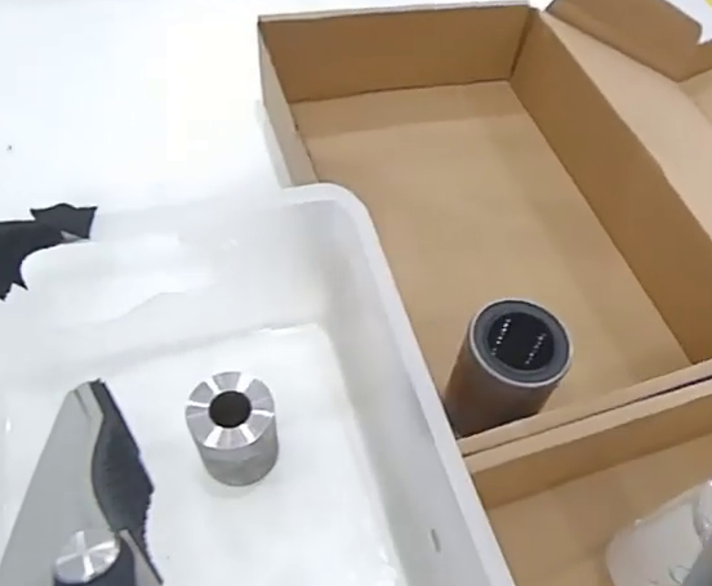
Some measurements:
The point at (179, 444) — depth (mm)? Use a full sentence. The depth of the point at (179, 444) is 323 mm.
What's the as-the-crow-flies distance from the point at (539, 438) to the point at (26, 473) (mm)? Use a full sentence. Going straight from the point at (539, 438) to the point at (26, 473) covers 242 mm.
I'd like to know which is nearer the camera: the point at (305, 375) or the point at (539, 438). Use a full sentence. Of the two, the point at (305, 375) and the point at (539, 438), the one nearest the camera is the point at (539, 438).
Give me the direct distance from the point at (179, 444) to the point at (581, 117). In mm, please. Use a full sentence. The actual distance between the point at (179, 444) and the point at (581, 117) is close to 339 mm.
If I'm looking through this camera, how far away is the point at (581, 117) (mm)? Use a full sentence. Looking through the camera, the point at (581, 117) is about 433 mm away.
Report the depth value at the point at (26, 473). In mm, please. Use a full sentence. The distance from the camera to the point at (26, 473) is 312 mm.
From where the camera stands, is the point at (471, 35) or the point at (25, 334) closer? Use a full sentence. From the camera's viewpoint, the closer of the point at (471, 35) and the point at (25, 334) is the point at (25, 334).
